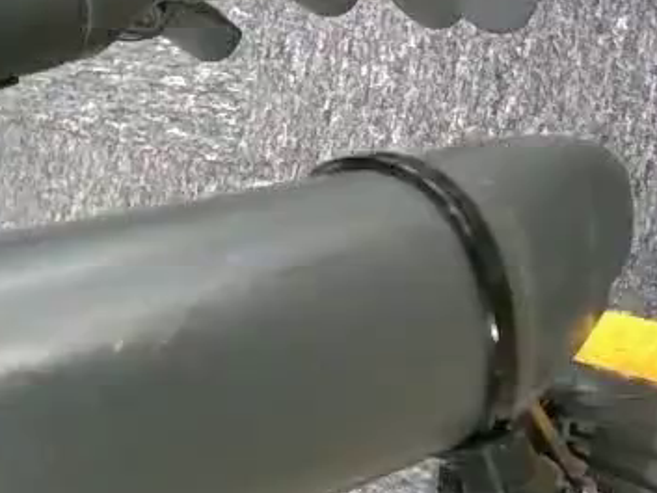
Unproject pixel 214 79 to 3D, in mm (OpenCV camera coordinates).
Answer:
(-113, -168, 805)

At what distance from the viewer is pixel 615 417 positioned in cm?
58.4

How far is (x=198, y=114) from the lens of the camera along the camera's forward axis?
81.5 centimetres

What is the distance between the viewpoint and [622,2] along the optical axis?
596 millimetres

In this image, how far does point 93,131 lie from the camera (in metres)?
0.898

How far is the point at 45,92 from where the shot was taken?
3.093 ft

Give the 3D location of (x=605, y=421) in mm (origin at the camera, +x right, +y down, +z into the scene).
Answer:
(200, 126, 586)

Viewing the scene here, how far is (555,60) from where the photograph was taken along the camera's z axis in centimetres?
62.3

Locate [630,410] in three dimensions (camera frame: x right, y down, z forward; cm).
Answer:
(21.5, 11.6, 57.9)

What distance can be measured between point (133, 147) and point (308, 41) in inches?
9.45

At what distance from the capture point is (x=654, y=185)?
582 mm

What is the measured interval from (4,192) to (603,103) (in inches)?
28.12

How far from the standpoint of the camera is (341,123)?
2.375ft

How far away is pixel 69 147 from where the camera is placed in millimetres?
921

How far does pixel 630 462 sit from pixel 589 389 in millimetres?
56

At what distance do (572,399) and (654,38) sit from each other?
272 mm
